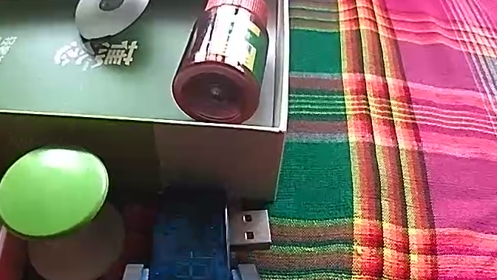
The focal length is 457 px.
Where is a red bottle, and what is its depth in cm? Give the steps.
Pixel: (226, 54)
Edge pixels: (187, 47), (265, 61)
Size in pixels = √((265 - 187)² + (61 - 47)²) = 79 px
True size ≈ 2.8 cm
Depth = focal length × true size / size in pixels = 457 × 2.8 / 79 = 16.2 cm
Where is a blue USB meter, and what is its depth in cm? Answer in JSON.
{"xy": [192, 276], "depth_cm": 12.4}
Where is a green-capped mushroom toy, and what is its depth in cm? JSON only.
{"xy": [55, 195], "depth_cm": 12.2}
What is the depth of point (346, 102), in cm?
17.7
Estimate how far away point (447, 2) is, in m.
0.228
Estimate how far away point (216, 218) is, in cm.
13.8
